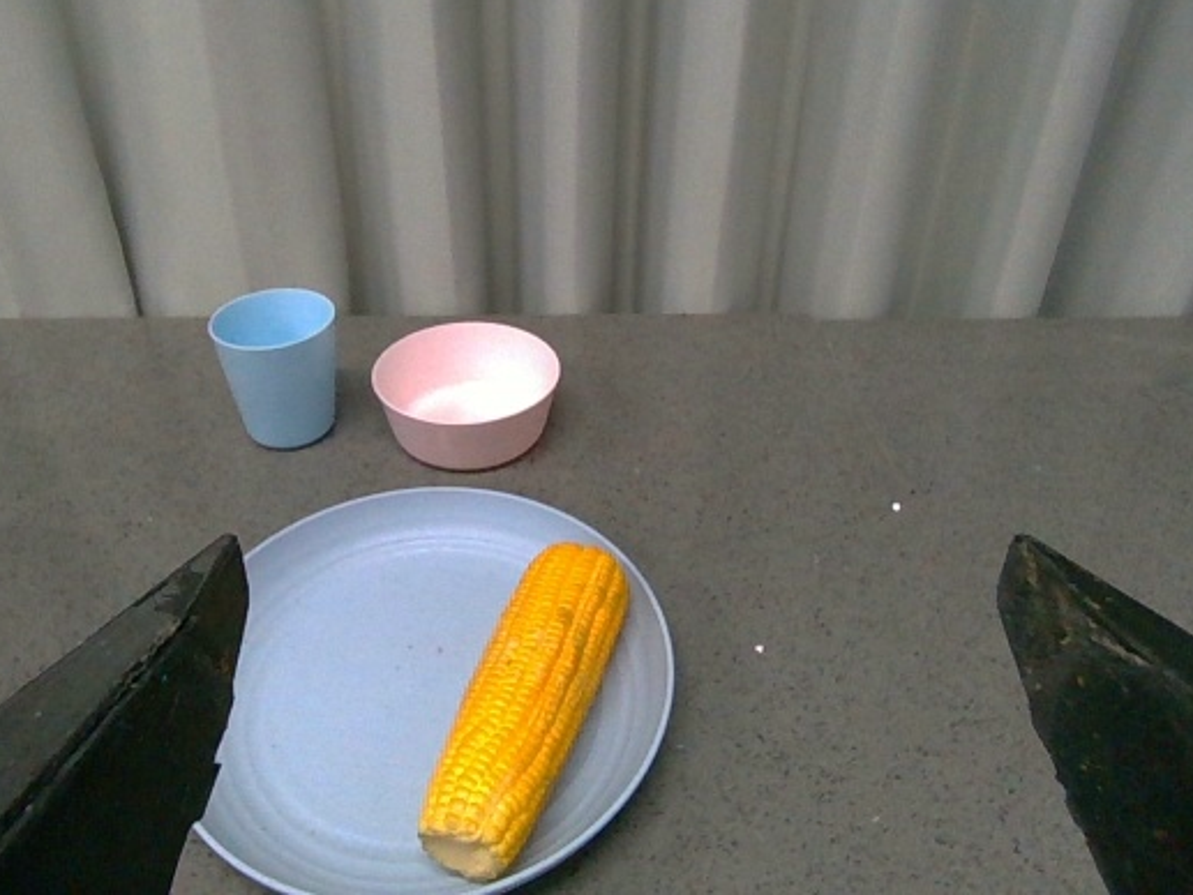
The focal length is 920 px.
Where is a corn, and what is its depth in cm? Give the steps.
Position in the image: (529, 702)
Opposite edges: (469, 684), (580, 734)
Size in the image = √((580 - 469)² + (734 - 684)²) = 122 px
Physical size ≈ 4.9 cm
Depth = focal length × physical size / size in the image = 920 × 4.9 / 122 = 37.0 cm
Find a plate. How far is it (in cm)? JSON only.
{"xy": [342, 665], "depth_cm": 42.9}
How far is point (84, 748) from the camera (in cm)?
6.9
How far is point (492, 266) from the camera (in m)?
0.760
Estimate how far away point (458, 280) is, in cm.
74.0
